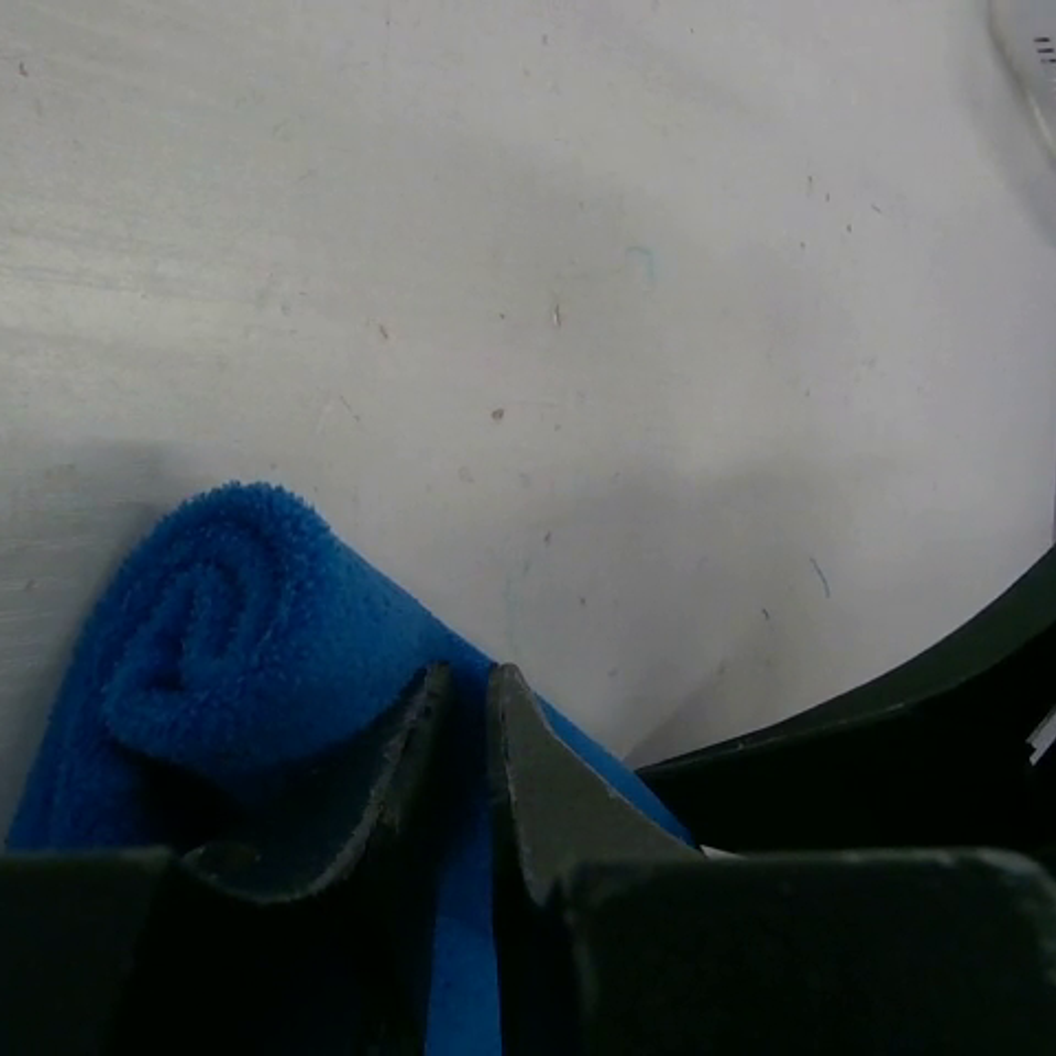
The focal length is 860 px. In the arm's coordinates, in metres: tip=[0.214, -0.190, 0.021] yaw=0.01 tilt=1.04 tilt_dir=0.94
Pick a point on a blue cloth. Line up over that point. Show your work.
Blue cloth: pixel (245, 643)
Where the gripper would land: (468, 676)
Offset right in the image ≈ -0.046 m
Offset up in the image ≈ 0.013 m
Image right, in the arm's axes = (cos(yaw), sin(yaw)) = (cos(0.01), sin(0.01)) = (1.000, 0.010)
Image up, in the arm's axes = (-sin(yaw), cos(yaw)) = (-0.010, 1.000)
Move = offset right × image right + offset up × image up = -0.046 × (1.000, 0.010) + 0.013 × (-0.010, 1.000) = (-0.046, 0.013) m
Target = tip + move = (0.214, -0.190) + (-0.046, 0.013) = (0.168, -0.177) m
Distance to move = √((-0.046)² + 0.013²) = 0.048 m
Lined up before the move (within 0.02 m)? 0.048 ≥ 0.02, so no
